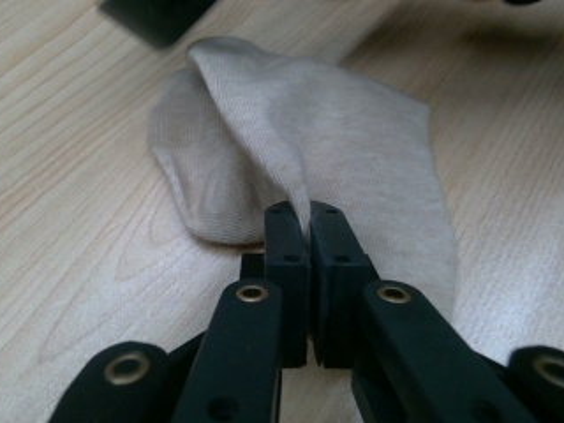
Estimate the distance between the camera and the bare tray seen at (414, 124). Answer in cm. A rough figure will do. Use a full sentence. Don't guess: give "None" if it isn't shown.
None
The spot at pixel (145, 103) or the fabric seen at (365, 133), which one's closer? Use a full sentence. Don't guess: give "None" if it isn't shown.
Weighing the fabric seen at (365, 133) against the spot at pixel (145, 103) for camera distance, the nearer is the fabric seen at (365, 133).
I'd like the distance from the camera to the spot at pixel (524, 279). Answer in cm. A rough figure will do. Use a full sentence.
The camera depth at the spot at pixel (524, 279) is 12 centimeters.
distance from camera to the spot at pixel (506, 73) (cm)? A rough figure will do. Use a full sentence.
The camera sees the spot at pixel (506, 73) at a depth of 16 centimeters.
